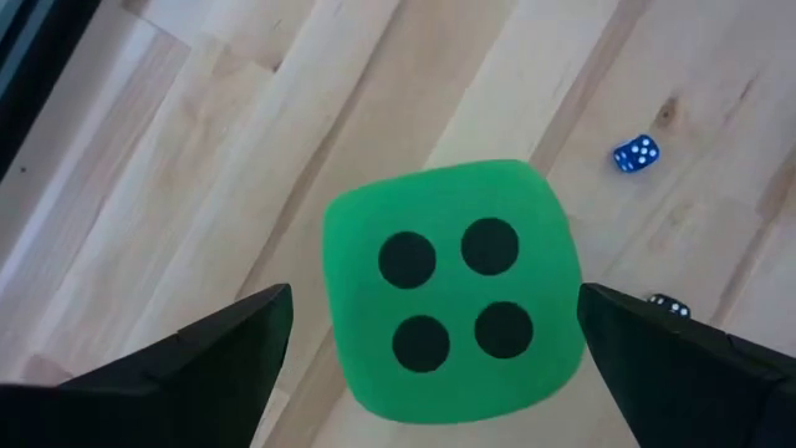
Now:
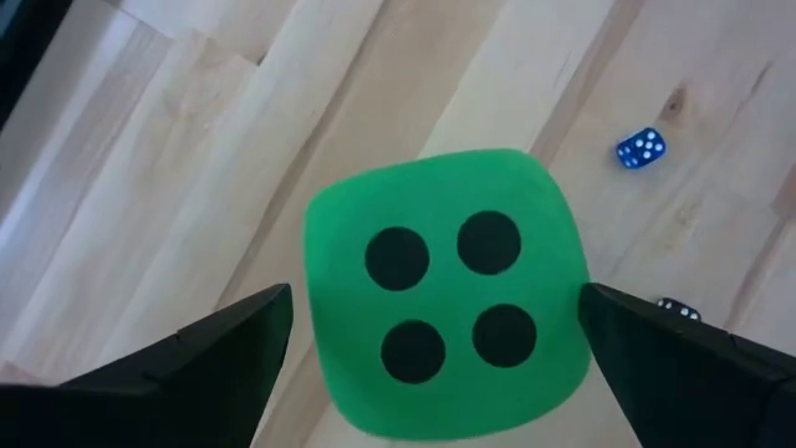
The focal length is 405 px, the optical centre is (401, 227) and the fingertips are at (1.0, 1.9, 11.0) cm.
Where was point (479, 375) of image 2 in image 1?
[480, 365]
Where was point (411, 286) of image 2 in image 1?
[419, 285]
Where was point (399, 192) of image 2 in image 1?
[414, 200]
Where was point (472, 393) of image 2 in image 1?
[473, 381]
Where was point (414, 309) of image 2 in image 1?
[422, 305]
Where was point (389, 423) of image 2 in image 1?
[399, 408]
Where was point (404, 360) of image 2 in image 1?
[413, 351]
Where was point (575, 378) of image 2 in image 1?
[568, 369]
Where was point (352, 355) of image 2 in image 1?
[366, 345]
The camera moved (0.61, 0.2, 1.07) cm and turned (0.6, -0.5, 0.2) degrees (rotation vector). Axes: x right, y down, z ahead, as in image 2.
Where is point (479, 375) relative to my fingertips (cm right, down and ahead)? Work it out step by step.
Same point in image 1: (480, 365)
Lens distortion: small
Without the rotation = (480, 365) rotated by (-0.6, 0.5, -0.2) degrees = (484, 370)
Disparity in x = 484 - 479 = 5 px, too small to triangulate
Depth by eye: about 10.7 cm
Right of the camera = (x - centre x) * depth / focal length = (479 - 401) * 10.7 / 405 = 2.1 cm
Down from the camera = (y - centre y) * depth / focal length = (375 - 227) * 10.7 / 405 = 3.9 cm
From the fingertips = (right, down, depth) - fingertips = (2.1, 3.9, 10.7) - (1.0, 1.9, 11.0) = (1.1, 2.0, -0.3) cm
Would the fingertips close on that exact spot? no
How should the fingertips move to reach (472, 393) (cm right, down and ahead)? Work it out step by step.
Same point in image 1: (473, 381)
Lens distortion: small
Without the rotation = (473, 381) rotated by (-0.6, 0.5, -0.2) degrees = (477, 386)
Disparity in y = 386 - 393 = -7 px, too small to triangulate
Depth by eye: about 10.8 cm
Right of the camera = (x - centre x) * depth / focal length = (472 - 401) * 10.8 / 405 = 1.9 cm
Down from the camera = (y - centre y) * depth / focal length = (393 - 227) * 10.8 / 405 = 4.4 cm
From the fingertips = (right, down, depth) - fingertips = (1.9, 4.4, 10.8) - (1.0, 1.9, 11.0) = (0.9, 2.5, -0.2) cm
Would the fingertips close on that exact spot? no
